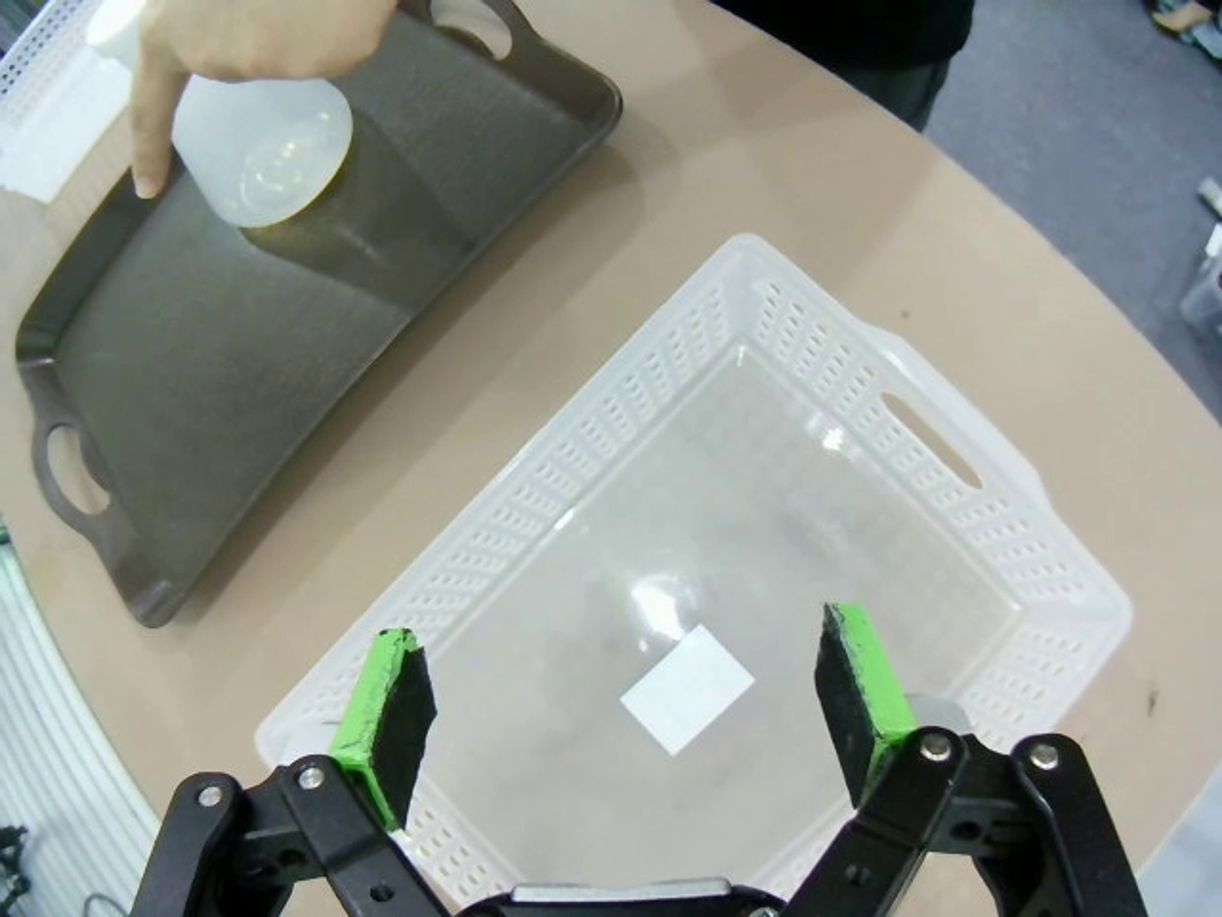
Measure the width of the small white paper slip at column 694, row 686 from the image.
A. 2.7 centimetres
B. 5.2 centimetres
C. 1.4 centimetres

B

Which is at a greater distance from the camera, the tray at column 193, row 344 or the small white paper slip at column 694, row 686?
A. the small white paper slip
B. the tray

B

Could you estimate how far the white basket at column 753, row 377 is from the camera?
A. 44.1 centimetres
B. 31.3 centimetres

B

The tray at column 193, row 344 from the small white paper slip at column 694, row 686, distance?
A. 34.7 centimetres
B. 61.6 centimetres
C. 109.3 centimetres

A

